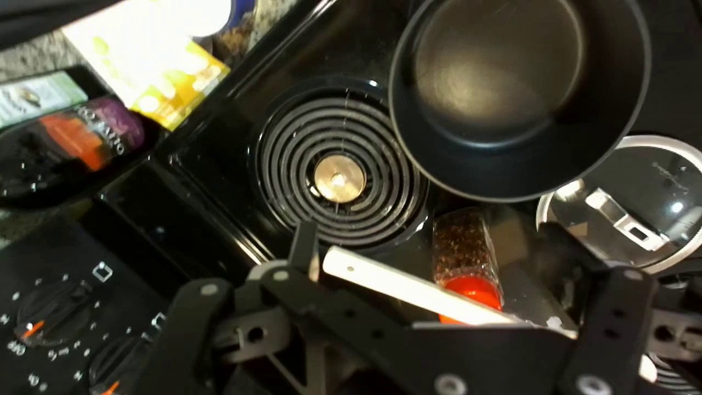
Input: If I'm looking through this camera, how far away is point (x=445, y=162)? Reply in plain English.
Output: The range from the camera to point (x=445, y=162) is 36.8 cm.
Input: Estimate how far from the lens point (x=429, y=21) is. Reply in plain English.
Output: From where the picture was taken, point (x=429, y=21) is about 37.6 cm away.
Input: distance camera the round glassy-looking lid near (x=653, y=192)
Reply in plain English.
Output: The round glassy-looking lid near (x=653, y=192) sits 42.3 cm from the camera.
Input: In this image, which is closer: point (x=554, y=364) or point (x=81, y=302)? Reply in plain English.
Output: Comparing point (x=554, y=364) and point (x=81, y=302), the smaller distance from the camera belongs to point (x=554, y=364).
